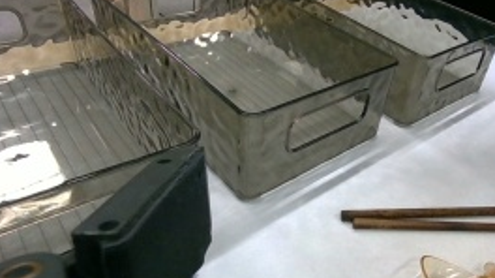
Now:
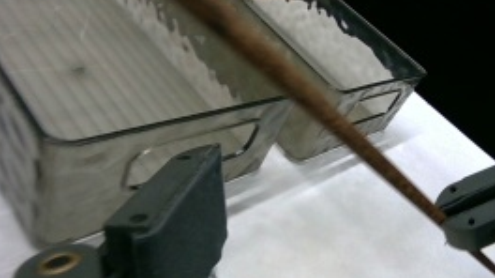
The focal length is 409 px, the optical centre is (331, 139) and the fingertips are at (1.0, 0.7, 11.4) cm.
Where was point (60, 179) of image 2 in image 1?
[252, 145]
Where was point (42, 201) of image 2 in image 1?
[242, 164]
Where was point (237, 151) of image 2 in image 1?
[358, 118]
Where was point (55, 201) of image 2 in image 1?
[250, 163]
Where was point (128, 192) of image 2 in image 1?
[289, 155]
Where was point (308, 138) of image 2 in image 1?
[410, 106]
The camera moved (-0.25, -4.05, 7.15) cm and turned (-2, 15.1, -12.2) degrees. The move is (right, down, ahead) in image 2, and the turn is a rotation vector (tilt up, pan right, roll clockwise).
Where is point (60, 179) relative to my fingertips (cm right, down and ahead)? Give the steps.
In image 1: (252, 145)
Lens distortion: small
Corrected for the turn = (252, 145) rotated by (2, -15.1, 12.2) degrees = (134, 100)
Parallax in y = 100 - 179 = -79 px
Pixels from centre = 100 - 139 = -39 px
Depth = (focal length × move down - pixels from centre × move ahead) / parallax = (409 × (-4.05) - (-39) × 7.15) / (-79) = (-1656.45 - (-278.85)) / (-79) = -1377.6 / (-79) = 17.4 cm
Right of the camera = (x - centre x) × depth / focal length = (60 - 331) × 17.4 / 409 = -11.5 cm
Down from the camera = (y - centre y) × depth / focal length = (179 - 139) × 17.4 / 409 = 1.7 cm
Offset = (right, down, depth) - fingertips = (-11.5, 1.7, 17.4) - (1.0, 0.7, 11.4) = (-12.5, 1.0, 6.0) cm
Between the fingers? no
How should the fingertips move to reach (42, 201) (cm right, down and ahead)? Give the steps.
In image 1: (242, 164)
Lens distortion: small
Corrected for the turn = (242, 164) rotated by (2, -15.1, 12.2) degrees = (118, 118)
Parallax in y = 118 - 201 = -83 px
Pixels from centre = 118 - 139 = -21 px
Depth = (focal length × move down - pixels from centre × move ahead) / parallax = (409 × (-4.05) - (-21) × 7.15) / (-83) = (-1656.45 - (-150.15)) / (-83) = -1506.3 / (-83) = 18.1 cm
Right of the camera = (x - centre x) × depth / focal length = (42 - 331) × 18.1 / 409 = -12.8 cm
Down from the camera = (y - centre y) × depth / focal length = (201 - 139) × 18.1 / 409 = 2.7 cm
Offset = (right, down, depth) - fingertips = (-12.8, 2.7, 18.1) - (1.0, 0.7, 11.4) = (-13.8, 2.0, 6.7) cm
Between the fingers? no
